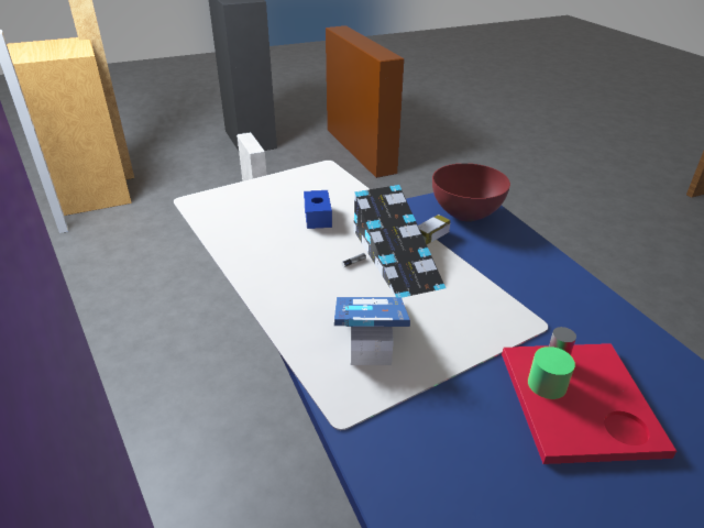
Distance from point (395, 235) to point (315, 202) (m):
0.195
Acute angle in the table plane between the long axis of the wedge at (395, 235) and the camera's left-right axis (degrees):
71
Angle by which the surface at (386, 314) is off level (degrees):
26
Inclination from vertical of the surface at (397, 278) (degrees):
69
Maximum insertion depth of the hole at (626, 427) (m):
0.007
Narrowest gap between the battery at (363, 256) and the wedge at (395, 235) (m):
0.008
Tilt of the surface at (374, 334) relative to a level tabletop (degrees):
1
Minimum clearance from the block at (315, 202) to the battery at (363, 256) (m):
0.105
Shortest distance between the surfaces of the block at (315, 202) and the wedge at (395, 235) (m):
0.040
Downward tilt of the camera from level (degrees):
36
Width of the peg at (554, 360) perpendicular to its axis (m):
0.046
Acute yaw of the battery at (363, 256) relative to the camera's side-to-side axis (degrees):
36
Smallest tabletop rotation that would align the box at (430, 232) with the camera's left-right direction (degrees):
43
